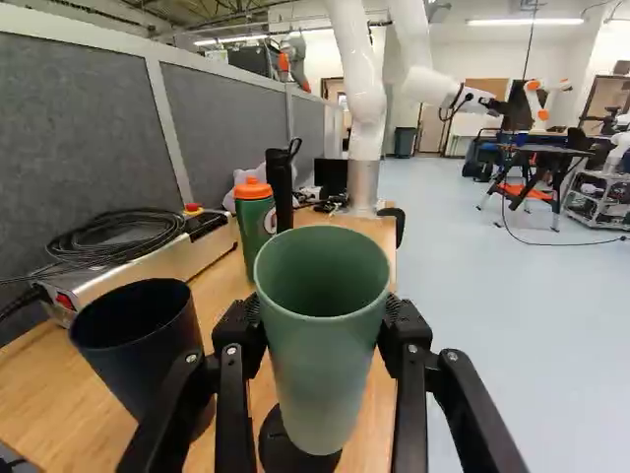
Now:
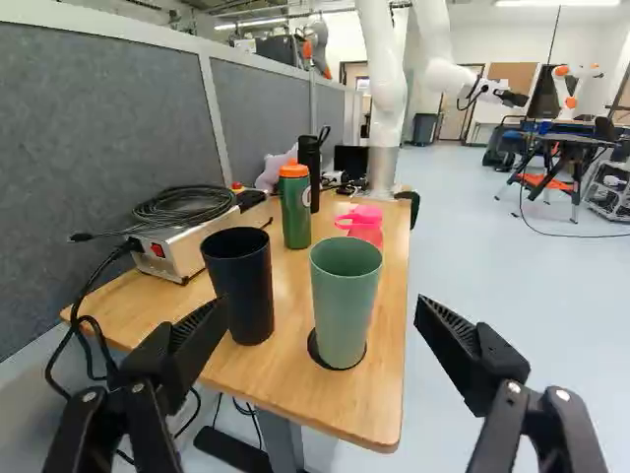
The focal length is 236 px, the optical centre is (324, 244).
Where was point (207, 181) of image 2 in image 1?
[156, 203]
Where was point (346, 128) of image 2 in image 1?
[327, 141]
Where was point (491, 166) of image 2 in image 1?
[470, 176]
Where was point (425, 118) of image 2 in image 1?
[405, 132]
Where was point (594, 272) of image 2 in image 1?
[581, 281]
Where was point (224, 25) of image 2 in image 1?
[204, 40]
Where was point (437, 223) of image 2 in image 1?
[422, 235]
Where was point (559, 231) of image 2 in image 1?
[542, 239]
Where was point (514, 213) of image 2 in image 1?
[497, 223]
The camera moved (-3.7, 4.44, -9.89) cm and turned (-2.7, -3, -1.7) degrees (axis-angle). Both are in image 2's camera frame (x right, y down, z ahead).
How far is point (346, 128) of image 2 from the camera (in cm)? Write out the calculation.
In image 1: (327, 141)
Lens distortion: small
With the camera's turn undone = (327, 141) rotated by (2.7, 3, 1.7) degrees = (343, 128)
Disparity in x = 343 - 346 = -3 px, too small to triangulate
Estimated depth ≈ 223.6 cm
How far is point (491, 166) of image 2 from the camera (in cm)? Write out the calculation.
In image 1: (470, 176)
Lens distortion: small
With the camera's turn undone = (470, 176) rotated by (2.7, 3, 1.7) degrees = (492, 166)
Disparity in x = 492 - 491 = 1 px, too small to triangulate
Estimated depth ≈ 492.2 cm
